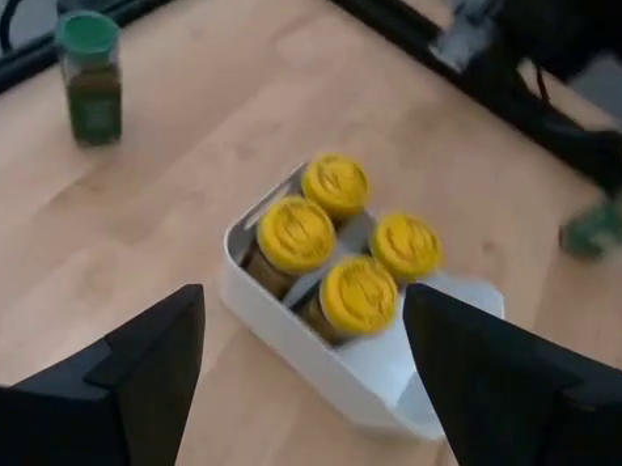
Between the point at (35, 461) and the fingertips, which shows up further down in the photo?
The point at (35, 461) is further down in the photo.
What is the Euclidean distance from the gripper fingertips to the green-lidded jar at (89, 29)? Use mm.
My estimate: 291 millimeters.
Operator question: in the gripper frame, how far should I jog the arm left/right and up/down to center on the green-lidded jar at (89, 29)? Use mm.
Shift 136 millimeters to the left and 91 millimeters up.
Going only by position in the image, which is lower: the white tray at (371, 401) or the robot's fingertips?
In the image, the white tray at (371, 401) appears lower than the robot's fingertips.
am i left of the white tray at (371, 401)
Yes.
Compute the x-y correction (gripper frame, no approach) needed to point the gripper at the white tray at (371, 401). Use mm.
Aligning the claw with the white tray at (371, 401) in the gripper's own frame takes 59 millimeters to the right and 139 millimeters down.
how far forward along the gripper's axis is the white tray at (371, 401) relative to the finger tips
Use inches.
Roughly 4.9 inches.
